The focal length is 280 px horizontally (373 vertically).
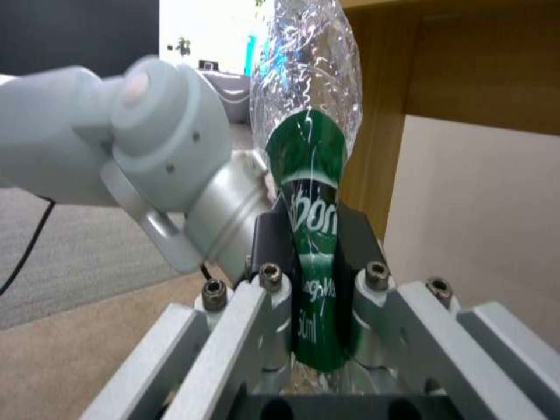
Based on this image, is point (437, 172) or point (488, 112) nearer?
point (488, 112)

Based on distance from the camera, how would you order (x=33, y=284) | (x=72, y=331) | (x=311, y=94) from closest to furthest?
(x=311, y=94), (x=72, y=331), (x=33, y=284)

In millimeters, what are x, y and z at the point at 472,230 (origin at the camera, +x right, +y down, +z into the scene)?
(640, 54, 946)

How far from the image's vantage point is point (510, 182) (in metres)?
0.857

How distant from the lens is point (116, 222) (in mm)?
1535

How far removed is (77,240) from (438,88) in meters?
1.532

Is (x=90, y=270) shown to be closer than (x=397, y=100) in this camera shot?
No

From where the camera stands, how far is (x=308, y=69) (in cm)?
12.3

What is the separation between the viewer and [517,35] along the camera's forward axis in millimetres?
603

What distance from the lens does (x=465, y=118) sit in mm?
683

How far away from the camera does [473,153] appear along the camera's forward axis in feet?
3.022

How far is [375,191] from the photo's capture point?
0.760m

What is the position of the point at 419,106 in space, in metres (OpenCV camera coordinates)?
(0.379, -0.210, 0.775)

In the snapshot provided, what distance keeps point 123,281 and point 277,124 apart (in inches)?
46.60

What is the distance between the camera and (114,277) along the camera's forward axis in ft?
3.672

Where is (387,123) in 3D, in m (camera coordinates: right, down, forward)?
(0.277, -0.167, 0.738)

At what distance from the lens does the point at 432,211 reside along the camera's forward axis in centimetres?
103.6

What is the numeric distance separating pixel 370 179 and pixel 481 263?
1.683 feet

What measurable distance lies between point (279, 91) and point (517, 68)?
731mm

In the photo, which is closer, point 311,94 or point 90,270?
point 311,94

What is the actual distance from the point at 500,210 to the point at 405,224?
0.308m

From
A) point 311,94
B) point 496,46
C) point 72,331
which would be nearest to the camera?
point 311,94

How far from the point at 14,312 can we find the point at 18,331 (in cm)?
9.7
